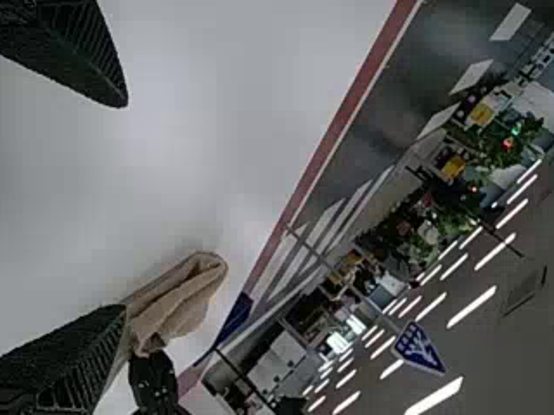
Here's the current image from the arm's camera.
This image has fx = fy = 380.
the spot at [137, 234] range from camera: 37.9 centimeters.
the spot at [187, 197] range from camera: 40.7 centimeters.
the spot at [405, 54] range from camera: 326.3 centimeters.
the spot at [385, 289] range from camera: 1068.9 centimeters.
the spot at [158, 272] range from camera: 47.6 centimeters.
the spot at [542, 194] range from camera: 820.9 centimeters.
